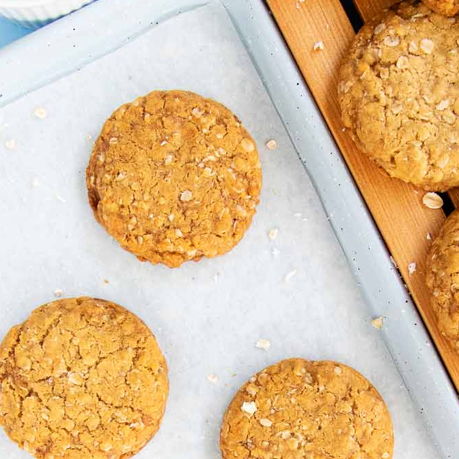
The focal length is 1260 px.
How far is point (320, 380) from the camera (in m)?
0.491
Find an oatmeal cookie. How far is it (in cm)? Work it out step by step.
Location: (423, 93)
Endpoints: (423, 187), (425, 6)
Size in the image = sqrt((425 - 423)**2 + (187 - 6)**2) = 181 px
Actual size ~ 6.6 cm
Depth = focal length * actual size / size in the image = 1260 * 6.6 / 181 = 45.9 cm
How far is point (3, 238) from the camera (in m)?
0.507
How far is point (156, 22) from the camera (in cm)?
50.6
